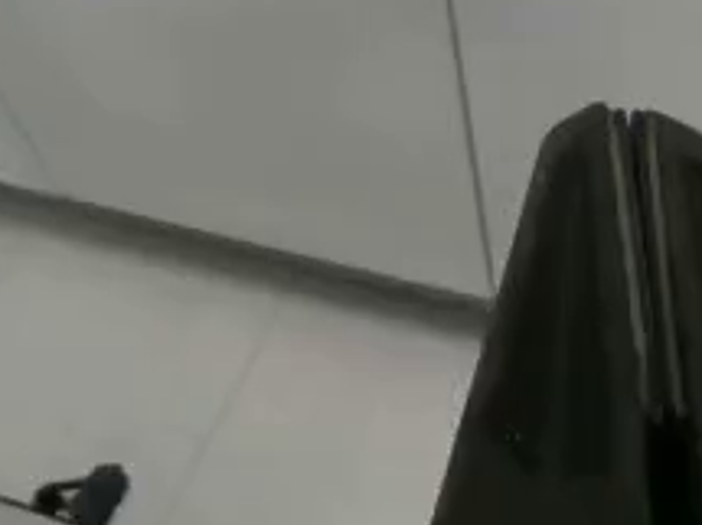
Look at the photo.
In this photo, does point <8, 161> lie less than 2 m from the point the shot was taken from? yes
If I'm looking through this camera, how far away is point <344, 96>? Roughly 0.719 m from the viewpoint.
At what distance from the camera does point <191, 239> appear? The camera is 1.036 m from point <191, 239>.
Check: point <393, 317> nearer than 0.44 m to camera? no
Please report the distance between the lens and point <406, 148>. Point <406, 148> sits about 0.743 m away.
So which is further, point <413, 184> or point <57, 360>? I'd go with point <57, 360>.
